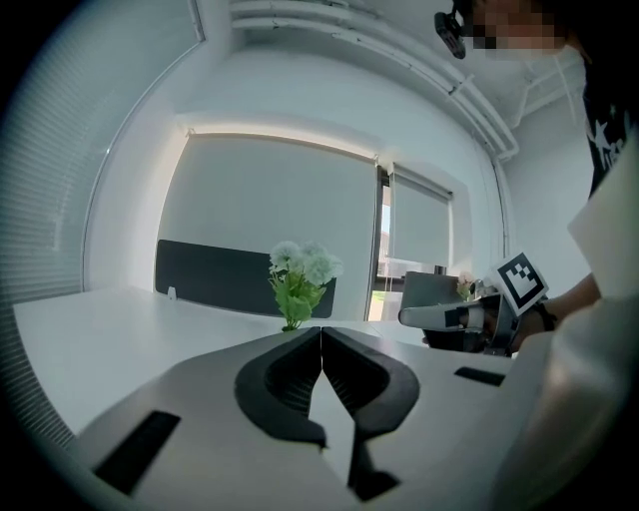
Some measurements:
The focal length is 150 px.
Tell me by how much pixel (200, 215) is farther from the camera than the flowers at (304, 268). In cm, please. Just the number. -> 41.9
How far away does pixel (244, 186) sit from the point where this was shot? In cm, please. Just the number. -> 69.5
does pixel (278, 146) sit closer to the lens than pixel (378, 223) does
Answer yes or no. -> Yes.
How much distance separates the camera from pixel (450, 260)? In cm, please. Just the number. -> 101.4
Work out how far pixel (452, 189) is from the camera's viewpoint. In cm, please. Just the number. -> 97.1
